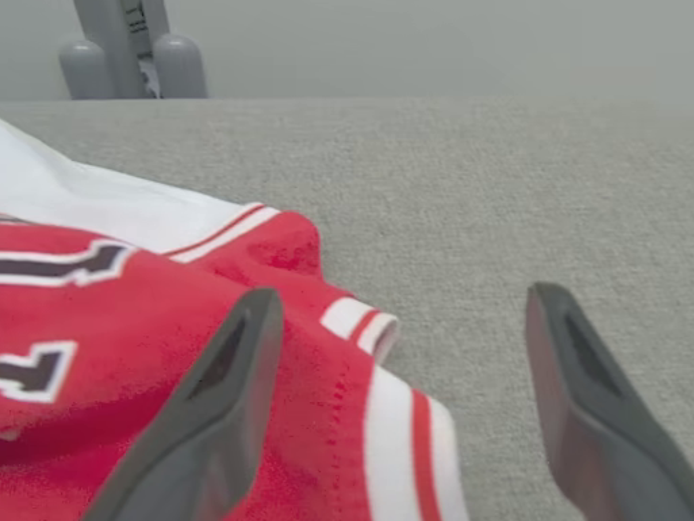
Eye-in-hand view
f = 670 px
closer one (the spot at (x=449, y=164), the spot at (x=107, y=31)) = spot at (x=449, y=164)
closer one (the spot at (x=79, y=73), the spot at (x=598, y=455)) = spot at (x=598, y=455)
closer one (the spot at (x=167, y=504), the spot at (x=455, y=117)) = spot at (x=167, y=504)
measured distance the spot at (x=107, y=31) to the spot at (x=79, y=73) (m) = 0.04
the spot at (x=167, y=504) distance from the spot at (x=306, y=58) (m) = 0.54
viewer distance to the spot at (x=306, y=58) (m) = 0.58
